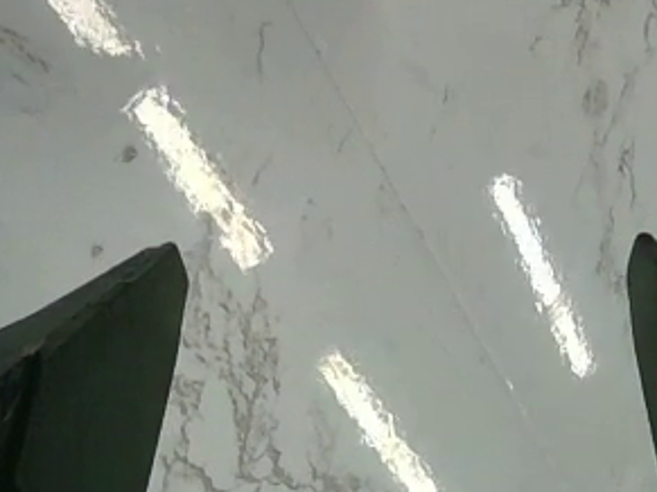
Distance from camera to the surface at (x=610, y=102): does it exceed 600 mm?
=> no
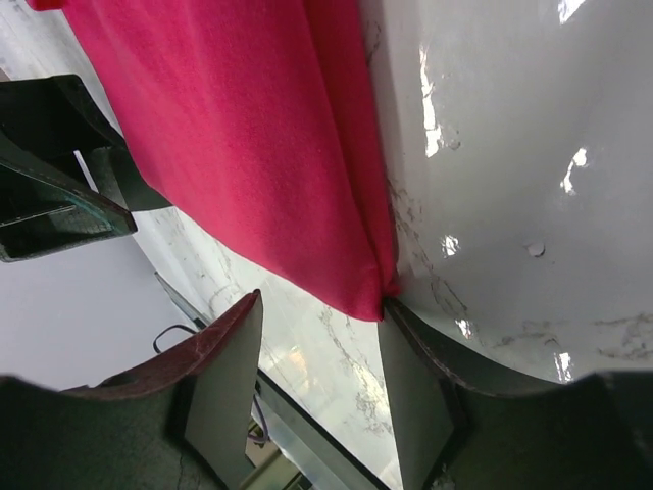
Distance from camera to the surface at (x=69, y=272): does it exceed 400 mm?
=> yes
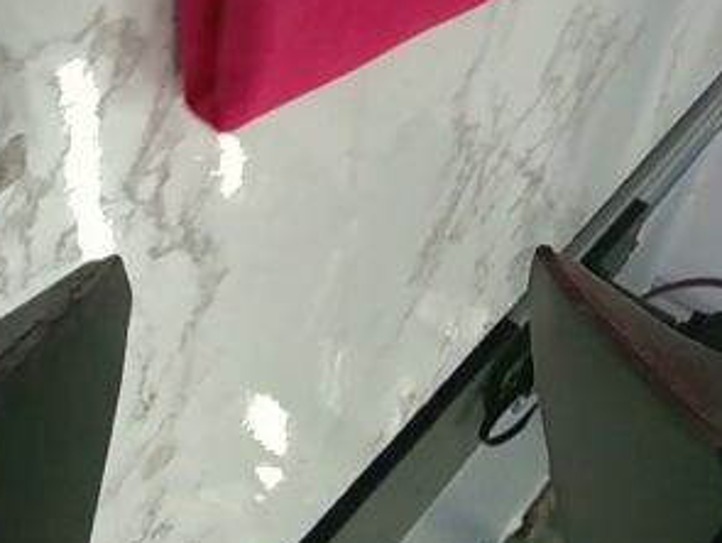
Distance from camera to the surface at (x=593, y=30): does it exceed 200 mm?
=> yes
